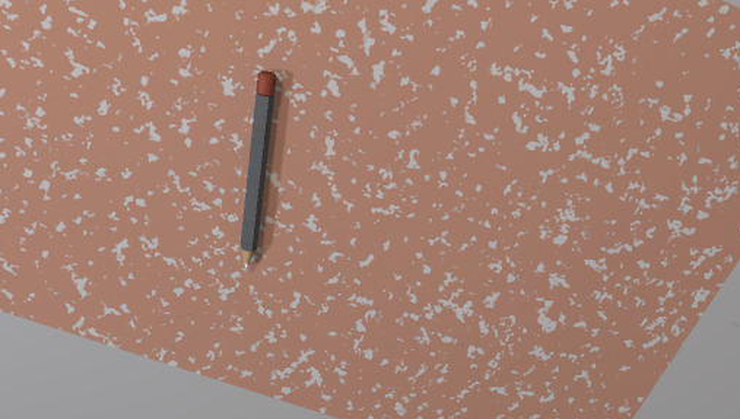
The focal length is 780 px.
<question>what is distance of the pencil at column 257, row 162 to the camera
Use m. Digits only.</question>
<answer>0.335</answer>
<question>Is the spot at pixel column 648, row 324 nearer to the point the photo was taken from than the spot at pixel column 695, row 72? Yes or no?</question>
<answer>no</answer>
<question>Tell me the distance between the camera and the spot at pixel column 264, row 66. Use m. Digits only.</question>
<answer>0.325</answer>
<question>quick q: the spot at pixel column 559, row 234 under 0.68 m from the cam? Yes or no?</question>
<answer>yes</answer>
